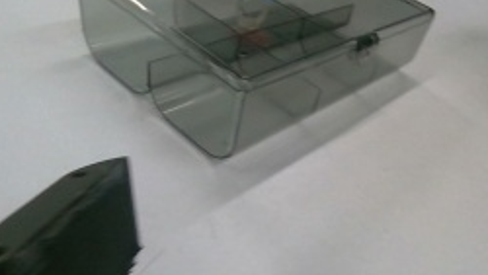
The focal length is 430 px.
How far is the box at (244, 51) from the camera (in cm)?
26.7
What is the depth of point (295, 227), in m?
0.185
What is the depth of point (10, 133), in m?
0.185
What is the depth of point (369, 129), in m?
0.252
